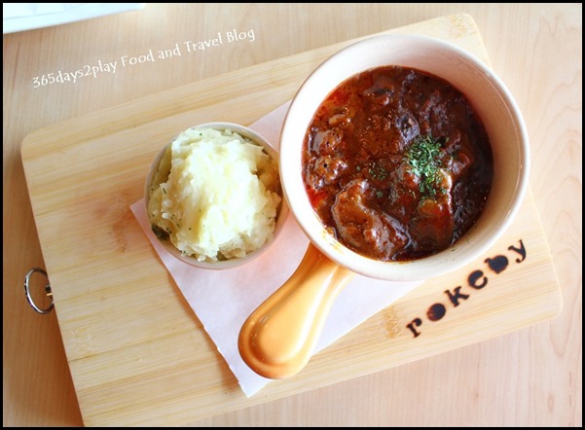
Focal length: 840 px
Q1. Length of the wooden serving board?
A. 22.7 inches
B. 12.4 inches
C. 3.7 inches
D. 6.8 inches
A1. B. 12.4 inches

Q2. In the real world, how wide is the white ceramic bowl near (487,110)?
A. 7.3 inches
B. 3.4 inches
C. 2.3 inches
D. 5.0 inches
A2. D. 5.0 inches

Q3. Teleop here, how wide is the white paper liner so I can set the jaws?
A. 5.9 inches
B. 10.9 inches
C. 3.2 inches
D. 19.9 inches
A3. A. 5.9 inches

Q4. Give an estimate of the distance between the white ceramic bowl near (487,110) and the mashed potato near (215,195).
A. 4.1 inches
B. 5.9 inches
C. 2.8 inches
A4. B. 5.9 inches

Q5. Give an estimate of the overall length of the chunk of meat near (366,223).
A. 1.6 inches
B. 0.8 inches
C. 0.4 inches
A5. A. 1.6 inches

